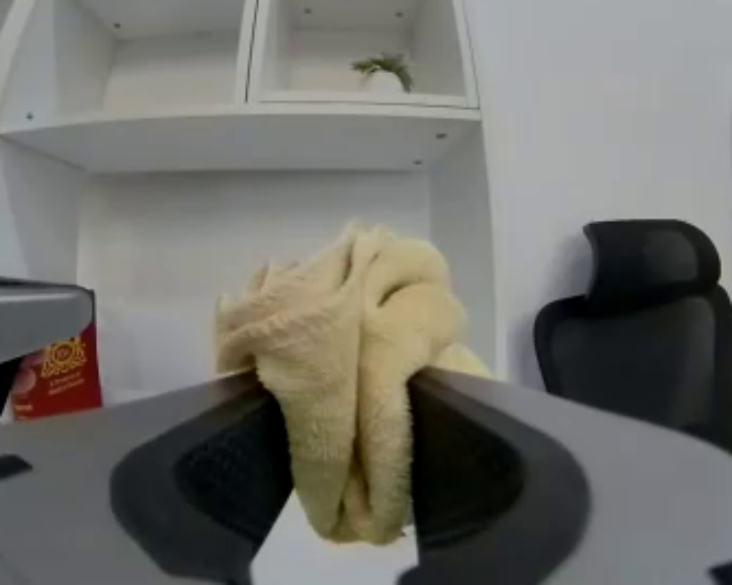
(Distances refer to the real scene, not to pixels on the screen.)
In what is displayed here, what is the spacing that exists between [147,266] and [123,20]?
20.39 inches

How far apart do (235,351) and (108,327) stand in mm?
681

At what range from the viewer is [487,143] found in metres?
0.354

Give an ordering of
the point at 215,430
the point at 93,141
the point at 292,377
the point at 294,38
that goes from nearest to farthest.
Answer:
the point at 215,430
the point at 292,377
the point at 93,141
the point at 294,38

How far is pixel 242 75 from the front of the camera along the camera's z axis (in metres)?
0.320

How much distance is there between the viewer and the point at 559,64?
55.7 centimetres

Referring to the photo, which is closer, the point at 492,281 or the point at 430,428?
the point at 430,428

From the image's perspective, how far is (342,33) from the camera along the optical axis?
54.3cm

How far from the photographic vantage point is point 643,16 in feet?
1.822

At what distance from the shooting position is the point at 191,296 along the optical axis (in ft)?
1.924

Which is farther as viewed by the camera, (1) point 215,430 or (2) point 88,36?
(2) point 88,36

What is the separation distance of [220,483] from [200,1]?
72.7 cm

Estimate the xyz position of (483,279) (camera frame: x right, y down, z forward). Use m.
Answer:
(0.144, -0.013, 0.399)

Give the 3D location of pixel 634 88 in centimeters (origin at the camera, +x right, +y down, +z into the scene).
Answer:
(67.3, -45.4, 57.5)

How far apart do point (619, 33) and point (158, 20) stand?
1.117 m

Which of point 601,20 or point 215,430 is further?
point 601,20

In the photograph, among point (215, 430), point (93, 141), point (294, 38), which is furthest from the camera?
point (294, 38)

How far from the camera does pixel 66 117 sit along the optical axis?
302mm

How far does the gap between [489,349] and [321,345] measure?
348 mm

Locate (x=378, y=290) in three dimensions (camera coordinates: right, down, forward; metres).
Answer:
(0.004, -0.001, 0.103)

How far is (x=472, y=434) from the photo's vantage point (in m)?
0.080

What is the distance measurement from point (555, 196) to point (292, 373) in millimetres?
665

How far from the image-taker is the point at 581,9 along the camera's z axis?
545 millimetres
